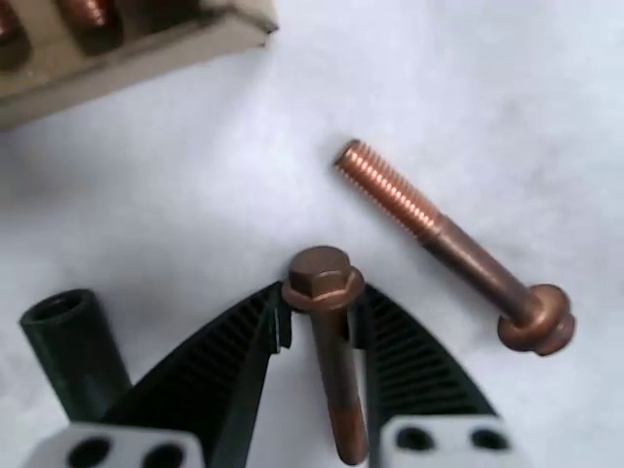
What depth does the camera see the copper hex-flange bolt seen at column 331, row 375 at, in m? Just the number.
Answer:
0.123
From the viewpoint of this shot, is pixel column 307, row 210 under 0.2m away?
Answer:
yep
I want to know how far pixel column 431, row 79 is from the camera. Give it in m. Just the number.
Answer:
0.102
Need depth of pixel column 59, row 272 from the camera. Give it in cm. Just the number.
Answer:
12.0
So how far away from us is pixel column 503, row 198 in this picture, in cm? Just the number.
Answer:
11.3
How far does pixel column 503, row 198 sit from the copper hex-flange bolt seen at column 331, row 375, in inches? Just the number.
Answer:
2.6
